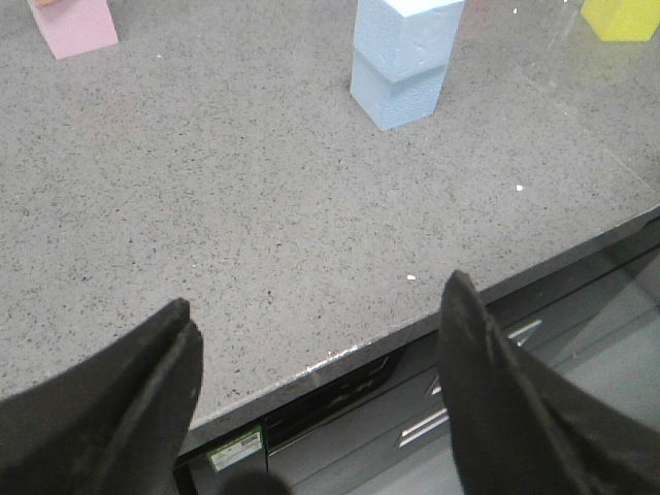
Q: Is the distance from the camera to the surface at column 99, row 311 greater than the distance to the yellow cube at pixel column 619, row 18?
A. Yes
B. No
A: B
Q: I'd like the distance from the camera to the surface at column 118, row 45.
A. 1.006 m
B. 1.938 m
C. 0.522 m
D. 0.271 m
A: C
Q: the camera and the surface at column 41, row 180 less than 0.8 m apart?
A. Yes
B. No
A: A
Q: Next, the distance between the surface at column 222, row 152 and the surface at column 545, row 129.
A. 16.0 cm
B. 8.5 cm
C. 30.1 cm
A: C
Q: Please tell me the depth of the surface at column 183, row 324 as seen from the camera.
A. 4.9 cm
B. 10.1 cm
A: B
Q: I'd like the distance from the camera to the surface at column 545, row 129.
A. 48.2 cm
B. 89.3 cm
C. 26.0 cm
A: A
